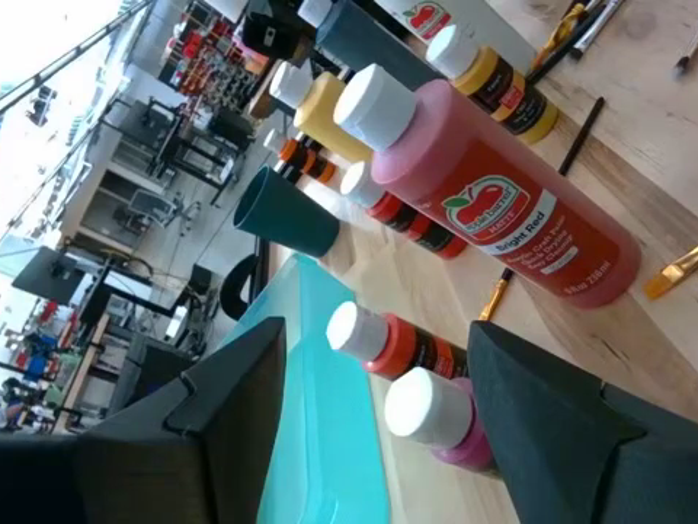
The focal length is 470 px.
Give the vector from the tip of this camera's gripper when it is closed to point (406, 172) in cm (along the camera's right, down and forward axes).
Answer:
(1.4, -5.5, 7.4)

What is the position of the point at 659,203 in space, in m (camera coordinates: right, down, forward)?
(0.156, -0.030, 0.237)

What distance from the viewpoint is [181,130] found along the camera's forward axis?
4.337 m

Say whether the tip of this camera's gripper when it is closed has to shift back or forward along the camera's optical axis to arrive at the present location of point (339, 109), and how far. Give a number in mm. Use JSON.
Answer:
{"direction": "forward", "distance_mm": 84}

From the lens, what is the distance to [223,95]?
13.280 feet

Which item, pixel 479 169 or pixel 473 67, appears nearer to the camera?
pixel 479 169

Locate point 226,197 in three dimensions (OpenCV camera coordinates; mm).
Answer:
(-1379, -724, 5256)

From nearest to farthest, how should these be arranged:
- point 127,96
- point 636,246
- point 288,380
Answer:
1. point 636,246
2. point 288,380
3. point 127,96

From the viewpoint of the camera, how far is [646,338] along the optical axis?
21.3 centimetres

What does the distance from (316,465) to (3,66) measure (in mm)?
4532

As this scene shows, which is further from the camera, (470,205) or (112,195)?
(112,195)

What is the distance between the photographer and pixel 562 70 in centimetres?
34.5

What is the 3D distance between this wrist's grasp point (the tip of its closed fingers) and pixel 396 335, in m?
0.137

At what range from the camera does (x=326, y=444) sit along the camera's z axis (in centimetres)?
29.4

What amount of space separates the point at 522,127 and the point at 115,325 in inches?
162.61

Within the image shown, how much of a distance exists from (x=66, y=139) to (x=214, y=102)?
4.265 feet

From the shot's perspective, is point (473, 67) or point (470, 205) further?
point (473, 67)

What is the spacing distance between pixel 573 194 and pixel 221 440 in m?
0.196

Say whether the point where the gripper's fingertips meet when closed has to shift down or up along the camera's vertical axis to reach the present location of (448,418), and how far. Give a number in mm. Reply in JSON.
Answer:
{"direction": "down", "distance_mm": 36}

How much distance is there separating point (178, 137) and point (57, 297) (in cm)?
179.3

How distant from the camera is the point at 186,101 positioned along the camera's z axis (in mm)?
4198

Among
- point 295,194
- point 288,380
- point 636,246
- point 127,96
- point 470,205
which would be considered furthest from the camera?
point 127,96

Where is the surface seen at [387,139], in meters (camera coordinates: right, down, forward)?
(0.015, -0.048, 0.185)

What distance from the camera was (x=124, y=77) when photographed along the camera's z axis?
418.0cm

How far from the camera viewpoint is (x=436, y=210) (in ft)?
0.648

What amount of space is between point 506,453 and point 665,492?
0.038 metres

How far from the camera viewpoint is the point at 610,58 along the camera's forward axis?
0.310m
